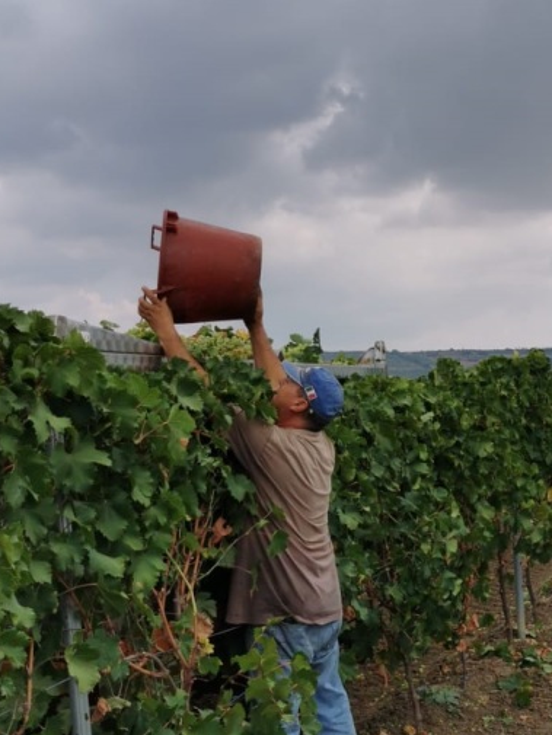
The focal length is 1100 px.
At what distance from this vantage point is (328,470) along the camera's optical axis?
4.78 m

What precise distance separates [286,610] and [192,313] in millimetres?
1286

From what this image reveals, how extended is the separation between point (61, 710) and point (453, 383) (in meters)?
4.83

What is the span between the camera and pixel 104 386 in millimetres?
3366

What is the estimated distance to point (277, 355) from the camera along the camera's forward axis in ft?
15.9

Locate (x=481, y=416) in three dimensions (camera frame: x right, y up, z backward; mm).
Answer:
(1454, -354, -7770)

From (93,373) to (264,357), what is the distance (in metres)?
1.48

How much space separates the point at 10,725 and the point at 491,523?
4952mm

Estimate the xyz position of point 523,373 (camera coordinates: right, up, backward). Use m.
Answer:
(2.14, -0.05, -9.51)

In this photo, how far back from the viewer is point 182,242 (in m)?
4.27

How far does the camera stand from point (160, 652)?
12.6 ft

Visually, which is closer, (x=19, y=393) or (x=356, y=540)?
(x=19, y=393)

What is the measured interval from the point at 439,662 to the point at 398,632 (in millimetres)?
1778

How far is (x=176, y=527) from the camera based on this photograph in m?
3.92

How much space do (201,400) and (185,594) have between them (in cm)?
73

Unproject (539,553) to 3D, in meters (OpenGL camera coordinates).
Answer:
(2.07, -1.47, -8.58)

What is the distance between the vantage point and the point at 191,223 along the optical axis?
431cm

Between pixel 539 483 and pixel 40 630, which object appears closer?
pixel 40 630

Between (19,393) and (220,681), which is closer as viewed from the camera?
(19,393)

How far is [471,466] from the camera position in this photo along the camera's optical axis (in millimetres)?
7351

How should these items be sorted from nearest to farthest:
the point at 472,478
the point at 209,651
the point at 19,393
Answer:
the point at 19,393 < the point at 209,651 < the point at 472,478

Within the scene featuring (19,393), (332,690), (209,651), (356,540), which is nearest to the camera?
(19,393)

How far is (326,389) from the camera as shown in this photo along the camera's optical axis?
4.66m
